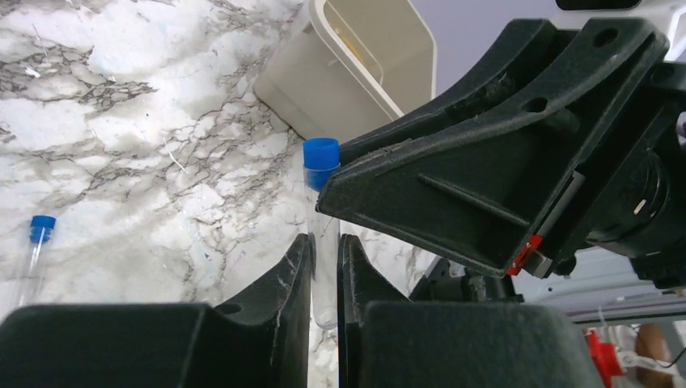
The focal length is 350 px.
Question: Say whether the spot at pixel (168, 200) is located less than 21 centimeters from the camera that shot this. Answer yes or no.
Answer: No

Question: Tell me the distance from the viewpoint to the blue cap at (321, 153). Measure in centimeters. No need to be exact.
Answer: About 12 centimeters

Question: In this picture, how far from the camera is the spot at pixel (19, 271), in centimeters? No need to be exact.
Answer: About 23 centimeters

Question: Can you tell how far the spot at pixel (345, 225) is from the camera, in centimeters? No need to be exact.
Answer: About 49 centimeters

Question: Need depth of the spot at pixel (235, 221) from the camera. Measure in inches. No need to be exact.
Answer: About 14 inches

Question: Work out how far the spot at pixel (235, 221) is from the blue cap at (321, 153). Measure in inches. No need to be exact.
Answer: About 10 inches

